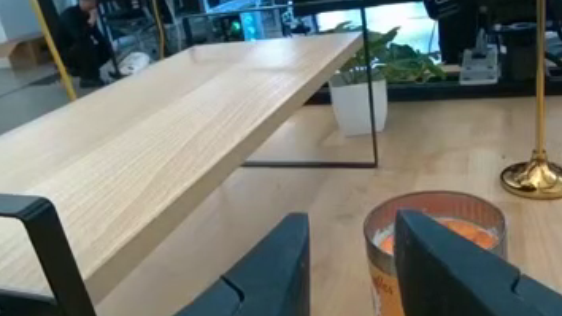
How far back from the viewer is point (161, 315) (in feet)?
1.26

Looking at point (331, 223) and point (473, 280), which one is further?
point (331, 223)

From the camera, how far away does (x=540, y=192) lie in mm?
436

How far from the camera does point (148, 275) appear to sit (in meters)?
0.43

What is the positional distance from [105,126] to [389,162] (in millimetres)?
319

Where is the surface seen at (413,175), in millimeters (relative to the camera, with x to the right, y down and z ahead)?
(134, 18, 517)

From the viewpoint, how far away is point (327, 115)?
719mm

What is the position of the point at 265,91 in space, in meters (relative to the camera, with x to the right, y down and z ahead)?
(-0.010, -0.046, 0.353)

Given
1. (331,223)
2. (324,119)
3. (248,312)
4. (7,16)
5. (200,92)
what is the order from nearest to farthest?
(248,312)
(200,92)
(331,223)
(324,119)
(7,16)

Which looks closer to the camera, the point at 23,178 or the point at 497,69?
the point at 23,178

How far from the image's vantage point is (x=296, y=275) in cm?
7.7

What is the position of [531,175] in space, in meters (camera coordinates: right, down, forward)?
(0.223, 0.016, 0.451)

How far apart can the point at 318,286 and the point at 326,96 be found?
0.42 m

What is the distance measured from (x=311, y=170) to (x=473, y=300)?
0.50 metres

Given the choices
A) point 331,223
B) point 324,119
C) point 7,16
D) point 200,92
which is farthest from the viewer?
point 7,16

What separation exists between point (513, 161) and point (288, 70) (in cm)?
26.1

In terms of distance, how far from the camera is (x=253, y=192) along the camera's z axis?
54.2 cm

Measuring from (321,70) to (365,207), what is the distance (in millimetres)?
152

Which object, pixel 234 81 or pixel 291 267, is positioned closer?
pixel 291 267

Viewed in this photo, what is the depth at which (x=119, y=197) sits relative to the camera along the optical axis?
232 mm

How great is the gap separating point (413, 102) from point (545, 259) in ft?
1.26

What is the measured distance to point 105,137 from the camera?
31.5cm

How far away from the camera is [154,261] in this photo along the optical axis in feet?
1.49
